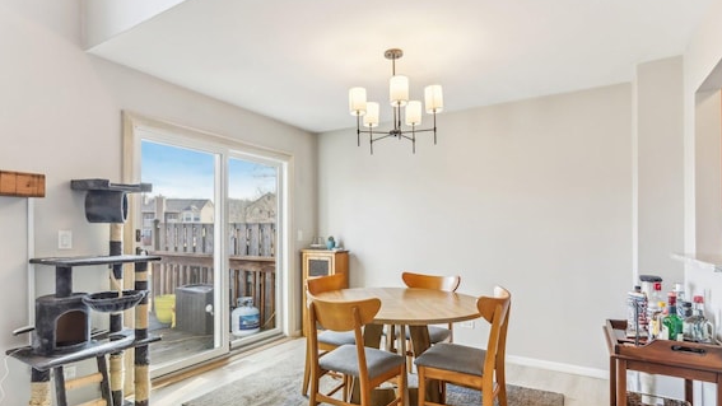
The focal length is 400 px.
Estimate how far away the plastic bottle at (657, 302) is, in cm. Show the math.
Edge pixels: (660, 281), (652, 318)
Physical size ≈ 22.8 cm
Size in the image = √((660 − 652)² + (318 − 281)²) = 38 px
Depth = focal length × physical size ÷ size in the image = 400 × 22.8 ÷ 38 = 240.0 cm
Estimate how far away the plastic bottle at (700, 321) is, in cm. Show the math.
Edge pixels: (698, 294), (698, 341)
Physical size ≈ 23.9 cm
Size in the image = 341 − 294 = 47 px
Depth = focal length × physical size ÷ size in the image = 400 × 23.9 ÷ 47 = 203.4 cm
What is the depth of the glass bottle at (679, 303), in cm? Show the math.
Edge pixels: (678, 282), (683, 318)
Physical size ≈ 19.7 cm
Size in the image = √((683 − 678)² + (318 − 282)²) = 36 px
Depth = focal length × physical size ÷ size in the image = 400 × 19.7 ÷ 36 = 218.9 cm
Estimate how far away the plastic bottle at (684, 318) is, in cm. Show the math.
Edge pixels: (684, 300), (685, 340)
Physical size ≈ 20.7 cm
Size in the image = √((685 − 684)² + (340 − 300)²) = 40 px
Depth = focal length × physical size ÷ size in the image = 400 × 20.7 ÷ 40 = 207.0 cm
